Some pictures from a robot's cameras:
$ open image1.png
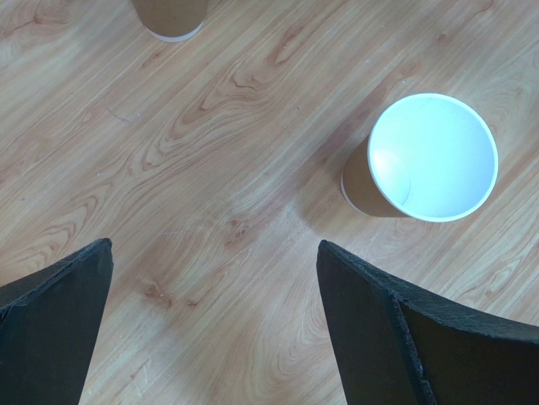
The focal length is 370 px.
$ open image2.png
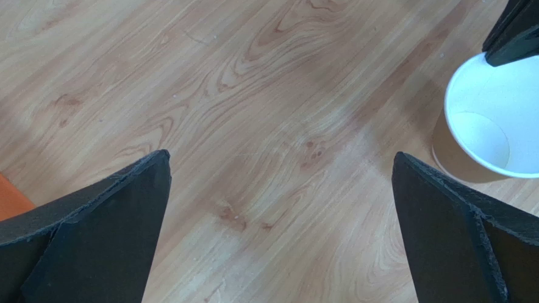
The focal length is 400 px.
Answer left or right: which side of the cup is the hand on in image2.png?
left

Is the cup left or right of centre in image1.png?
left

